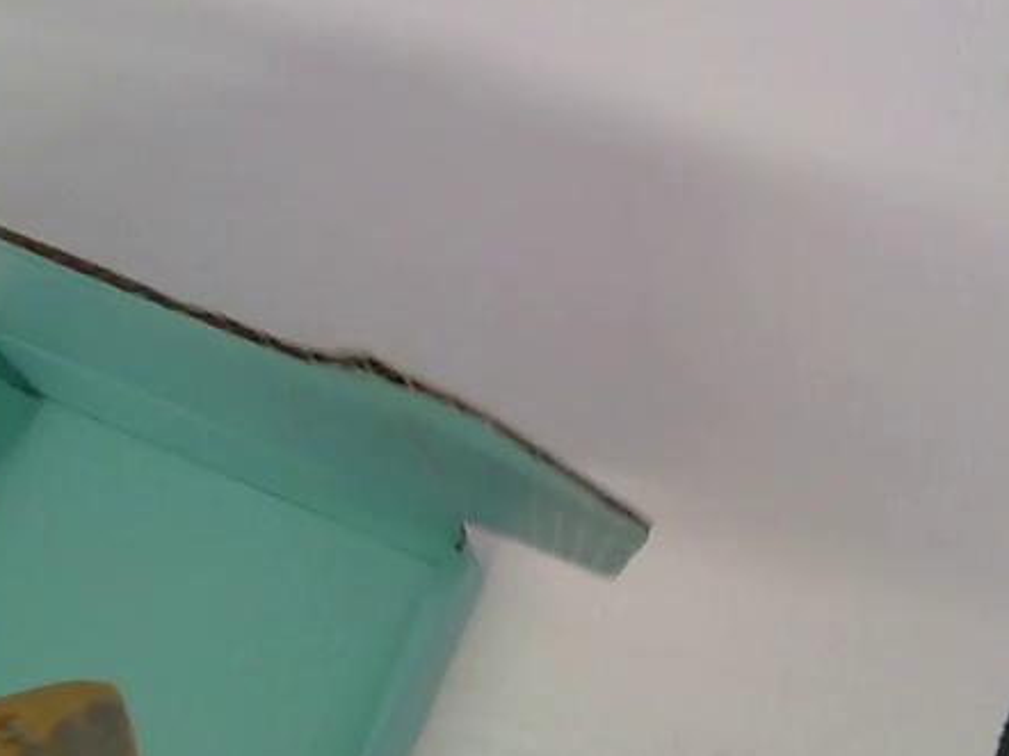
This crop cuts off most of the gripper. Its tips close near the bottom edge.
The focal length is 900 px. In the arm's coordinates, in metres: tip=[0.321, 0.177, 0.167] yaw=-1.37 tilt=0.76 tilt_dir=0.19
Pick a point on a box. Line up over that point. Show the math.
Box: pixel (144, 606)
Going straight down, the gripper lands at: (562, 706)
Error right in the picture ≈ -0.117 m
Error up in the picture ≈ 0.027 m
Picture right, in the arm's axes = (cos(yaw), sin(yaw)) = (cos(-1.37), sin(-1.37)) = (0.199, -0.980)
Picture up, in the arm's axes = (-sin(yaw), cos(yaw)) = (0.980, 0.199)
Move = error right × picture right + error up × picture up = -0.117 × (0.199, -0.980) + 0.027 × (0.980, 0.199) = (0.003, 0.120) m
Target = tip + move = (0.321, 0.177) + (0.003, 0.120) = (0.324, 0.297) m
Distance to move = √(0.003² + 0.120²) = 0.120 m
Lined up to begin with (within 0.02 m)? 0.120 ≥ 0.02, so no
